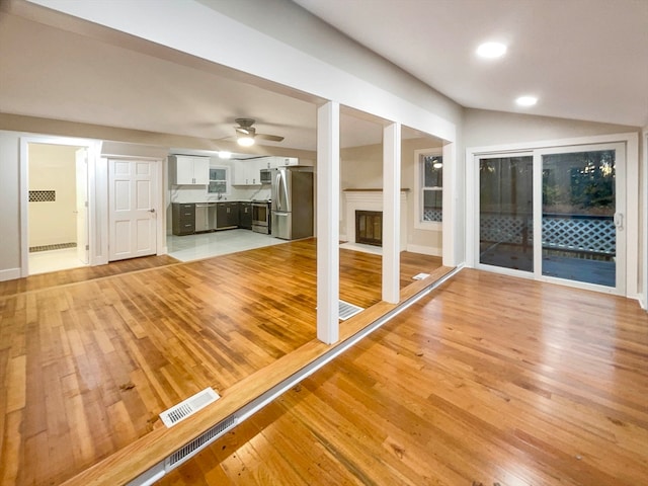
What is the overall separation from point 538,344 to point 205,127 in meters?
4.85

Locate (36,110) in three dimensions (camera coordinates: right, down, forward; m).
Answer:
(-3.38, -1.55, 3.61)

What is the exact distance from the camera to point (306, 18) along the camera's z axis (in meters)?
2.09

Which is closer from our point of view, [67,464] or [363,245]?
[67,464]

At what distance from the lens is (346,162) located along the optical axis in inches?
285

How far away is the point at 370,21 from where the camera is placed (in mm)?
2170

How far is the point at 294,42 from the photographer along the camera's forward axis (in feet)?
6.56

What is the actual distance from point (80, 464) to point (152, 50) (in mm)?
1988

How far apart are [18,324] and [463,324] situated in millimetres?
4283

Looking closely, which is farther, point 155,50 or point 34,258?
point 34,258

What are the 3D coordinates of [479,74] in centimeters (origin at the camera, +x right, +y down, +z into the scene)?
(145, -158, 287)

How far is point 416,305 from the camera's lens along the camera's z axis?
3453 mm

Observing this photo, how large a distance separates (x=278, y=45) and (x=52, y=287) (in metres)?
4.46

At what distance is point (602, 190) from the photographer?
12.3 feet

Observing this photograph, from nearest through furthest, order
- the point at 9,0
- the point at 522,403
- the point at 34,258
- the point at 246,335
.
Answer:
the point at 9,0 → the point at 522,403 → the point at 246,335 → the point at 34,258

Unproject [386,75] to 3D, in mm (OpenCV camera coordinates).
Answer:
(586, -1578, 2891)

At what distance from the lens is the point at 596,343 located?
2.53 m

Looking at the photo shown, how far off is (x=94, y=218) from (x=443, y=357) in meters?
5.92

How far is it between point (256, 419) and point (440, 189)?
5081 millimetres

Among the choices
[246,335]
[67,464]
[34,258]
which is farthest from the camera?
[34,258]

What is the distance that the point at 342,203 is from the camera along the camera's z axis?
23.9 ft

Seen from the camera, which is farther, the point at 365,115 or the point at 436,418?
the point at 365,115

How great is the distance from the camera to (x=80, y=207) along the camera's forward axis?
222 inches
